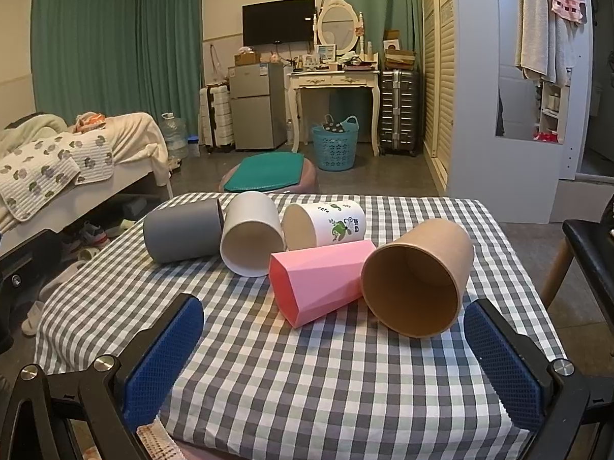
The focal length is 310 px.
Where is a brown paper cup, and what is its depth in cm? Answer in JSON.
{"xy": [412, 282], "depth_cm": 30.5}
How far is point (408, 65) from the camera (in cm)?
229.6
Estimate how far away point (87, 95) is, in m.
2.351
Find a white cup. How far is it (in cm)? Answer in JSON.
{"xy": [252, 231], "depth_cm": 32.0}
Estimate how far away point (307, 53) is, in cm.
271.6
